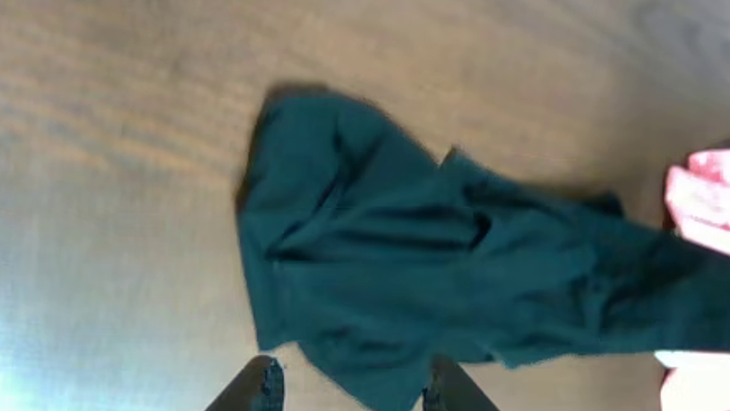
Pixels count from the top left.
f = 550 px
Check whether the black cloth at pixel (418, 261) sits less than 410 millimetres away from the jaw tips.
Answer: yes
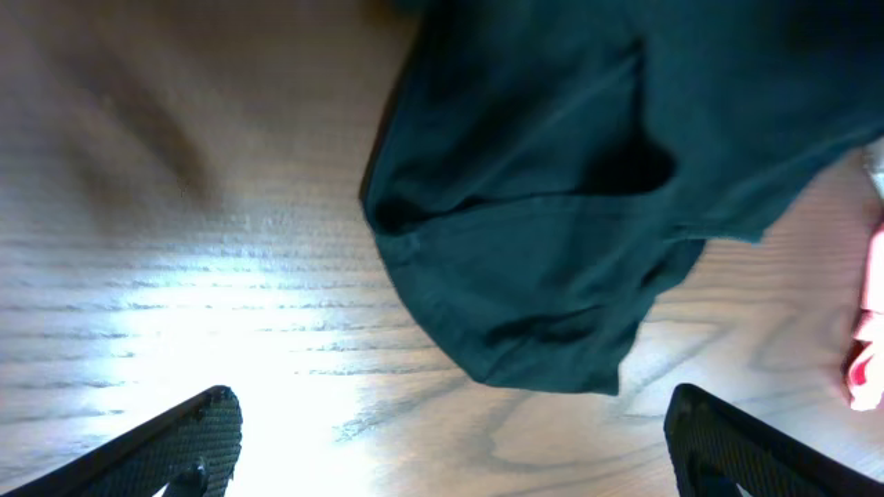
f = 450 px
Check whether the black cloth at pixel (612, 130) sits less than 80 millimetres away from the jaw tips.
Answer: no
